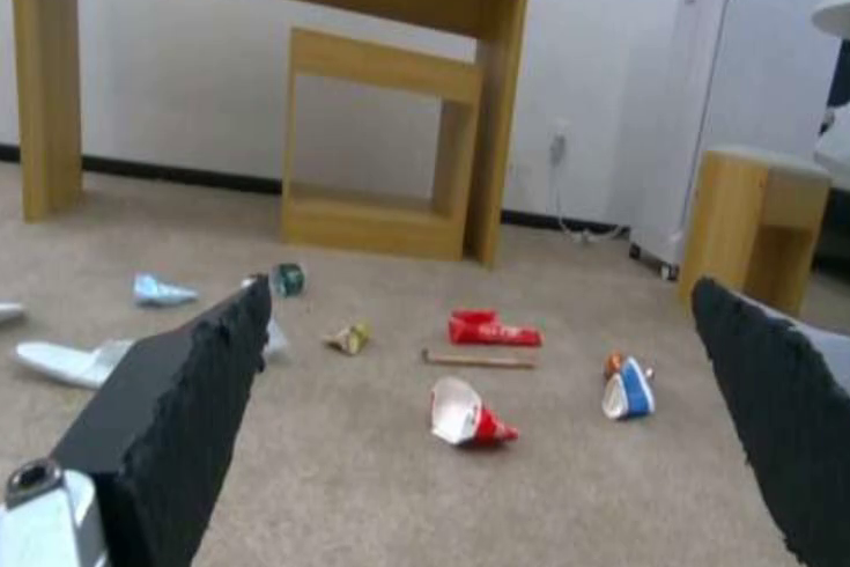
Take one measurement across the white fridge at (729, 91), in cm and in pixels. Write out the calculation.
Actual span ≈ 60.8 cm
Opposite edges: (665, 75), (823, 116)
Apparent span = √((823 - 665)² + (116 - 75)²) = 163 px
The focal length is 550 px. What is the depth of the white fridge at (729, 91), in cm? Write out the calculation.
Depth = focal length × actual span / apparent span = 550 × 60.8 / 163 = 205.2 cm
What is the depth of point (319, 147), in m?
2.264
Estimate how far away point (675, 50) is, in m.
2.158
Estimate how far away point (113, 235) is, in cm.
152.3
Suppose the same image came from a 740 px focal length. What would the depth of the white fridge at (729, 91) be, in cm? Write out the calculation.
Depth = focal length × actual span / apparent span = 740 × 60.8 / 163 = 276.0 cm
